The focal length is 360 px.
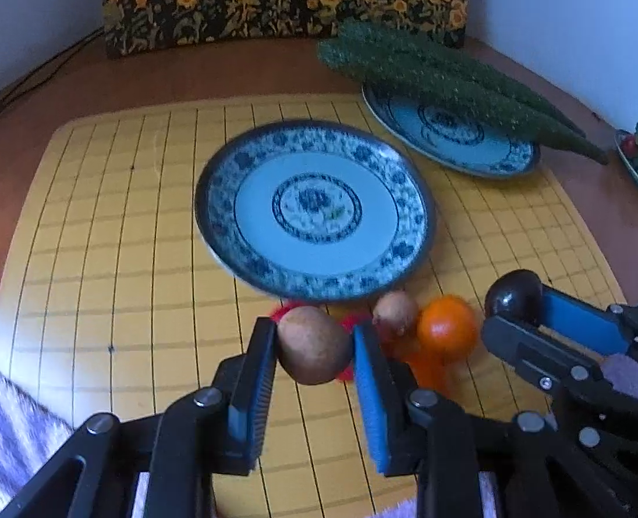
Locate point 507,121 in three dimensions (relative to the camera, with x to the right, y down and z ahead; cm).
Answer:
(16.3, -11.5, 25.8)

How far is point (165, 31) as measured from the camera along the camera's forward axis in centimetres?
32.3

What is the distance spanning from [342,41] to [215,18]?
0.18 meters

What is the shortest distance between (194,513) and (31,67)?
526 mm

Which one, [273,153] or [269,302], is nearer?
[269,302]

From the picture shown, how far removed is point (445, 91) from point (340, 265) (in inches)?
6.96

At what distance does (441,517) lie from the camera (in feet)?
0.15

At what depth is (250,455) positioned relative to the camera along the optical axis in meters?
0.07

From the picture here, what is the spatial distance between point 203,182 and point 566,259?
27.3 cm

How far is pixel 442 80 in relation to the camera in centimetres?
25.6

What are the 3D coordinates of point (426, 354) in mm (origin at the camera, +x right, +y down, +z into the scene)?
(53, 48, 167)

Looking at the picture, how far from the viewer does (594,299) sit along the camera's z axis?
21.6 centimetres

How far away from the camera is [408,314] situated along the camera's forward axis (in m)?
0.17

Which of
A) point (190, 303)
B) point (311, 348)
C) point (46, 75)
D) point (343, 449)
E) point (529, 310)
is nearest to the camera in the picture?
point (311, 348)

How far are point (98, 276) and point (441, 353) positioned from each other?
0.635ft

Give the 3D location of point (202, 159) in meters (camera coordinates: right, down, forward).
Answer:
(-0.084, -0.071, 0.239)

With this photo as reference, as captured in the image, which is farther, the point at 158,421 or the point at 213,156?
the point at 213,156

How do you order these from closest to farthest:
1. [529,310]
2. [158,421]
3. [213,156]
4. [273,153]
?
[158,421]
[529,310]
[213,156]
[273,153]

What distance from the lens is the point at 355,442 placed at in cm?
15.4

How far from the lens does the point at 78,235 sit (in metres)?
0.19

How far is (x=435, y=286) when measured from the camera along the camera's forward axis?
8.11 inches

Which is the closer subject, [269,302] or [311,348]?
[311,348]

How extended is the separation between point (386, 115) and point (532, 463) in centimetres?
27.6
